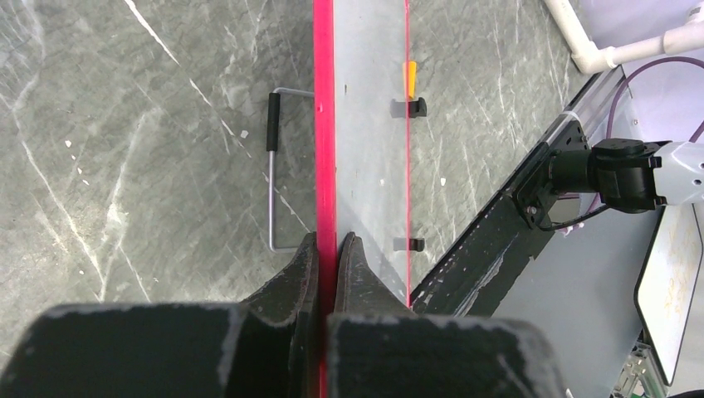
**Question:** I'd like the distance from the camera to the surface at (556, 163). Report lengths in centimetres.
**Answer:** 52.1 cm.

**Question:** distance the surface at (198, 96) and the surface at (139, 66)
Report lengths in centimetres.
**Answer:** 4.7 cm.

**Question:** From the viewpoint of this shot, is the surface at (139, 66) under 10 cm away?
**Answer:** No.

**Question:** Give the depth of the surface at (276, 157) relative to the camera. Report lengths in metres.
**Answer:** 0.337 m.

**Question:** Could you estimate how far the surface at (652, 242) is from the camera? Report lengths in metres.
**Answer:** 0.706 m.

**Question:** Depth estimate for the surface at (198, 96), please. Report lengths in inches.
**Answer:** 11.8 in.

